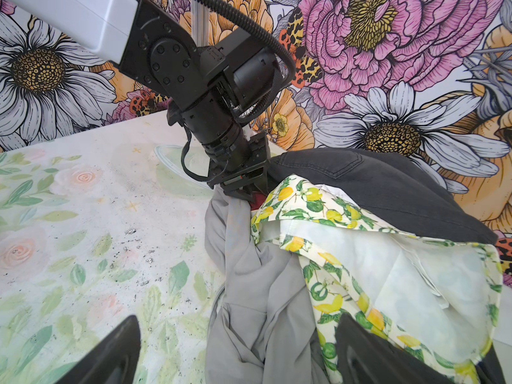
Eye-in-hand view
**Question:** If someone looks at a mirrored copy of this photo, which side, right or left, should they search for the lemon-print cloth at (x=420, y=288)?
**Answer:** Left.

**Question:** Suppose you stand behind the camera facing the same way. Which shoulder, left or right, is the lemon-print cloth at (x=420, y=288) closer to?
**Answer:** Right.

